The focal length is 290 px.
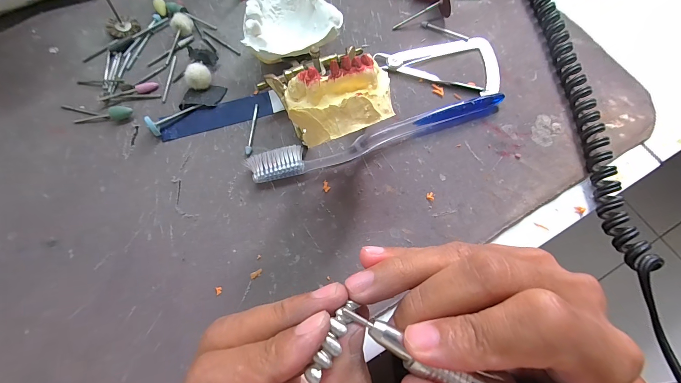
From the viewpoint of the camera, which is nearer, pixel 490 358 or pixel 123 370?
pixel 490 358

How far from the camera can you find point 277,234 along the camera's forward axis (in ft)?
0.627

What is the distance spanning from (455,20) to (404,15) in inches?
1.72

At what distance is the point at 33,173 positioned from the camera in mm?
208

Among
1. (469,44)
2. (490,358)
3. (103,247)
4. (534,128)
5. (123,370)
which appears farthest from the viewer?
(469,44)

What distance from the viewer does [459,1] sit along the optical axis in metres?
0.257

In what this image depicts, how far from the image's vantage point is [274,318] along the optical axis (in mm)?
109

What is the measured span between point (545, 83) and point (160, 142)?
0.979 ft

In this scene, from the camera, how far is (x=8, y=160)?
8.30 inches

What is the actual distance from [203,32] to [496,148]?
25.6 cm

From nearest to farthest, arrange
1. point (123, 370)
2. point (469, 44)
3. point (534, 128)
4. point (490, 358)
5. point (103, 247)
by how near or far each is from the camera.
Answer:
point (490, 358), point (123, 370), point (103, 247), point (534, 128), point (469, 44)

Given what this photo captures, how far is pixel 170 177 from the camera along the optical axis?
0.673 ft

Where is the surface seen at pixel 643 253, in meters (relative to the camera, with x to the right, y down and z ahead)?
(0.177, 0.036, 0.169)

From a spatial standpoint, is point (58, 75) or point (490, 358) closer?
point (490, 358)

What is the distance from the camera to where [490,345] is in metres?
0.089

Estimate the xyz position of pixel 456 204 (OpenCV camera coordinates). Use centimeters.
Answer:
(7.9, 0.9, 19.7)

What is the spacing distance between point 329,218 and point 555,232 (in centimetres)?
15.0

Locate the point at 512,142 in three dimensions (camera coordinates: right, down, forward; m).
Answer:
(0.125, -0.036, 0.211)

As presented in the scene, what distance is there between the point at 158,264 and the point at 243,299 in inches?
2.38

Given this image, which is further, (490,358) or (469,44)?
(469,44)

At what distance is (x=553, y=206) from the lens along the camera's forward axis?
0.197 m

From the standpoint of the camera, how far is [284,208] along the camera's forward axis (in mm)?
198

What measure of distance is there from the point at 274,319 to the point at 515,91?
236 mm
